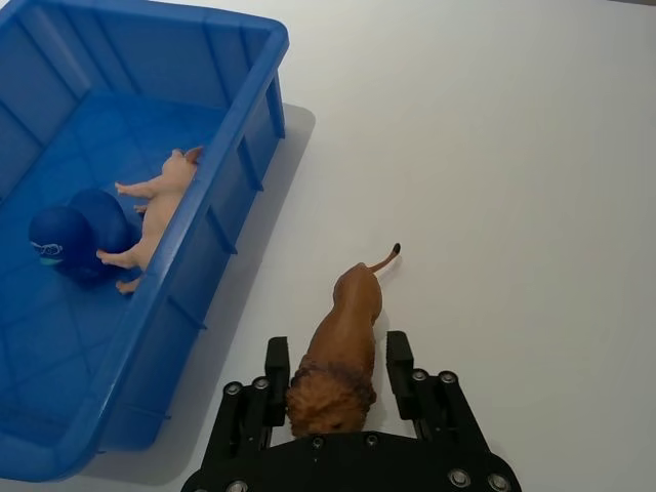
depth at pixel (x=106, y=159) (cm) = 28
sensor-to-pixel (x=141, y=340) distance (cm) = 15
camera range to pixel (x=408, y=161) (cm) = 27
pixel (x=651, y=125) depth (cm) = 27
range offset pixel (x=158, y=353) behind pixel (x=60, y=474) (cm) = 5
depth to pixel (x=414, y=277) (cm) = 23
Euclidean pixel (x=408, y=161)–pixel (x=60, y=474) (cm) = 24
